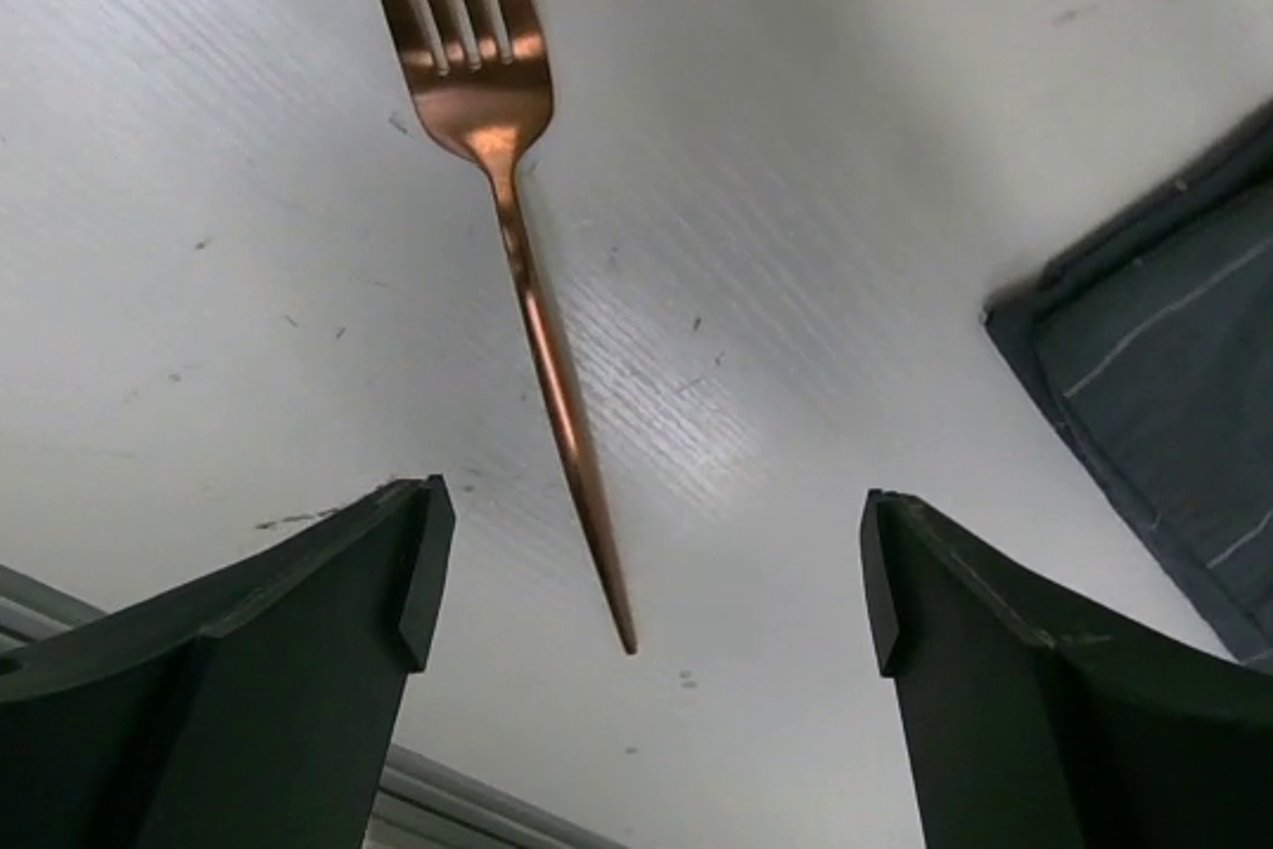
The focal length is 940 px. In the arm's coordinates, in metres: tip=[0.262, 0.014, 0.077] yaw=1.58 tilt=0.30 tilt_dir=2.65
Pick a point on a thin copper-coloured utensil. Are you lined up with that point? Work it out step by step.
Thin copper-coloured utensil: at (484, 107)
Where the gripper would land: (615, 295)
Gap right in the image ~ -0.024 m
Gap up in the image ~ 0.044 m
Image right, in the arm's axes = (cos(yaw), sin(yaw)) = (cos(1.58), sin(1.58)) = (-0.009, 1.000)
Image up, in the arm's axes = (-sin(yaw), cos(yaw)) = (-1.000, -0.009)
Move = gap right * image right + gap up * image up = -0.024 * (-0.009, 1.000) + 0.044 * (-1.000, -0.009) = (-0.044, -0.024) m
Target = tip + move = (0.262, 0.014) + (-0.044, -0.024) = (0.218, -0.010) m
Length of the move = sqrt((-0.044)**2 + (-0.024)**2) = 0.050 m
Lined up (within 0.02 m)? 0.050 >= 0.02, so no
